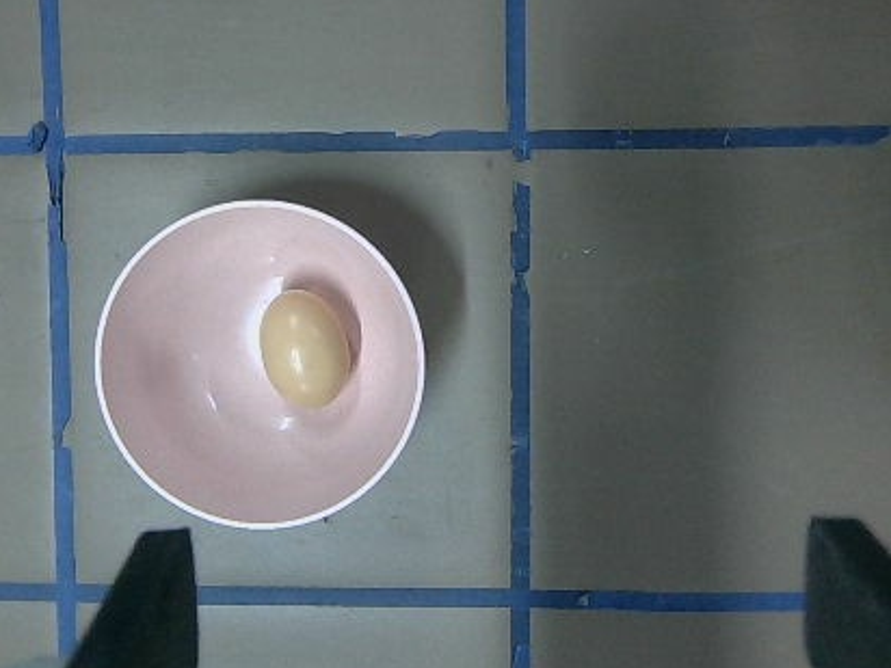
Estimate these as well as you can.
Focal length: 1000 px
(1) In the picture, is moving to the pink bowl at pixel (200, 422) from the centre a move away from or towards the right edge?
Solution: Away from.
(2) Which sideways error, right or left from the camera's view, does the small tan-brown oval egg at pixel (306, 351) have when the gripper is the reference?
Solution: Left.
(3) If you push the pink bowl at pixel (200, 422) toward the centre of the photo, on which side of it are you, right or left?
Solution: Left.
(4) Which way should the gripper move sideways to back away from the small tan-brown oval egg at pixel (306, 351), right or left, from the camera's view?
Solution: Right.
